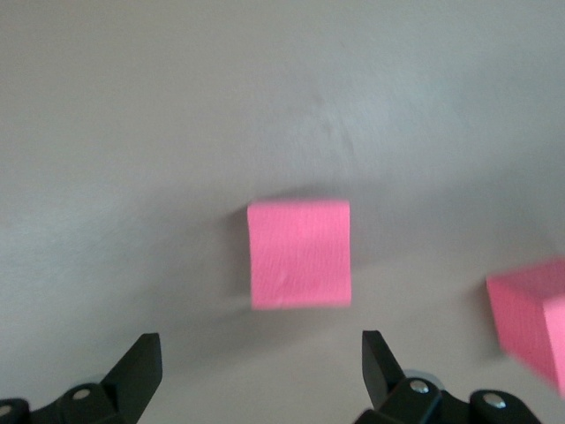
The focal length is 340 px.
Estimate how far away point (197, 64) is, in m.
0.244
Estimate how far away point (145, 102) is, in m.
0.245
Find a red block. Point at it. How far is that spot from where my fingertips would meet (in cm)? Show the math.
Where the fingertips would meet: at (262, 337), depth ≈ 16.4 cm
Red block: at (300, 254), depth ≈ 19.9 cm
Forward = object depth - fingertip depth = 19.9 - 16.4 = 3.5 cm
Right of the fingertips ≈ 2.0 cm
Down from the fingertips ≈ -3.6 cm
Straight-line distance = √(forward² + right² + down²) = √(3.5² + 2.0² + (-3.6)²) = 5.4 cm
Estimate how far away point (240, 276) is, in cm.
25.9
